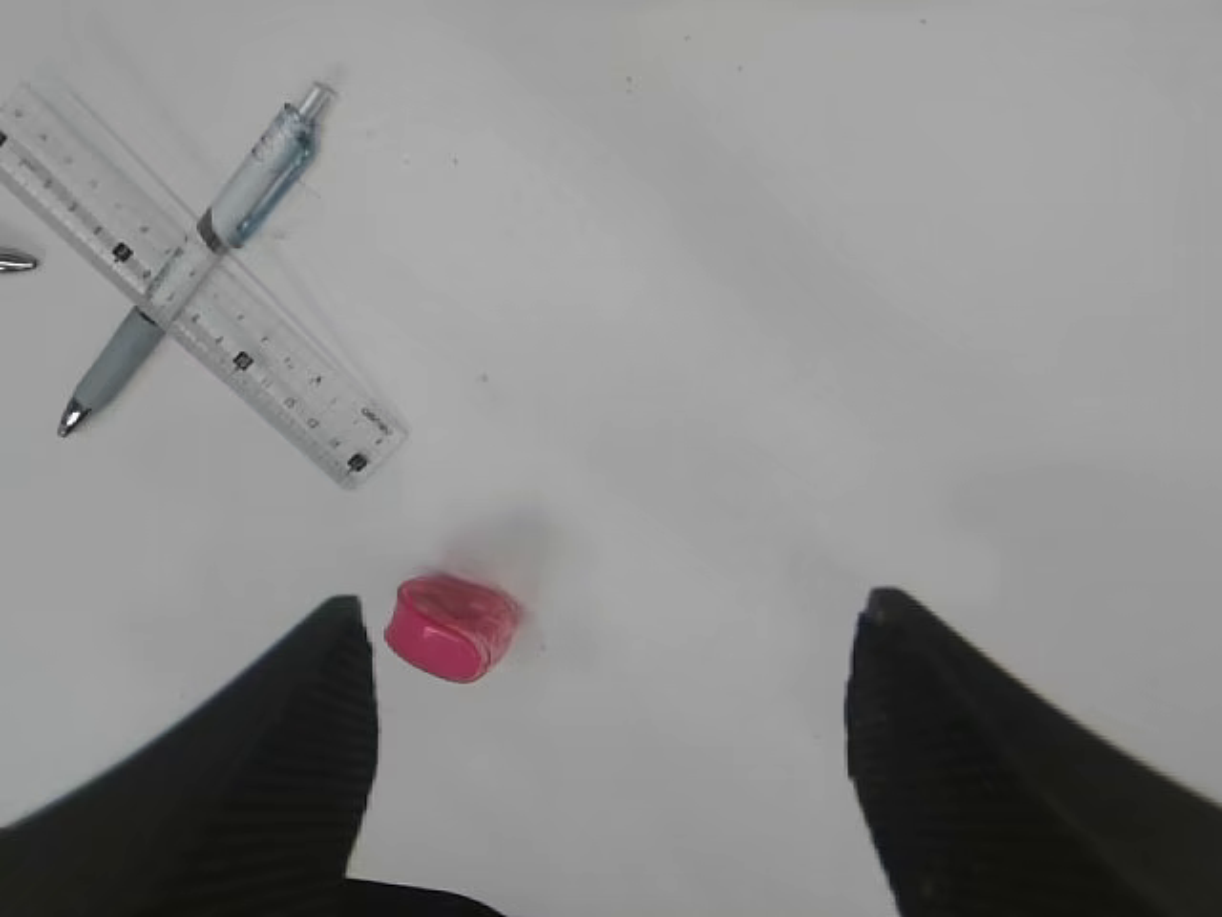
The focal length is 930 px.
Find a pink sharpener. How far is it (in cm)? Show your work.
Location: (451, 625)
Edges: (396, 609), (506, 646)
Size in the image = √((506 − 396)² + (646 − 609)²) = 116 px
Actual size ≈ 3.8 cm
Distance = focal length × actual size ÷ size in the image = 930 × 3.8 ÷ 116 = 30.5 cm
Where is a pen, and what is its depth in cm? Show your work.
Location: (287, 148)
Edges: (66, 437), (331, 89)
Size in the image = √((331 − 66)² + (437 − 89)²) = 437 px
Actual size ≈ 15.1 cm
Distance = focal length × actual size ÷ size in the image = 930 × 15.1 ÷ 437 = 32.1 cm
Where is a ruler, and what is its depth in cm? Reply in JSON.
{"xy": [65, 163], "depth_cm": 30.2}
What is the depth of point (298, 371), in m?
0.32
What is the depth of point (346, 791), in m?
0.11
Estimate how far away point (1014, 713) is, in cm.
8.7
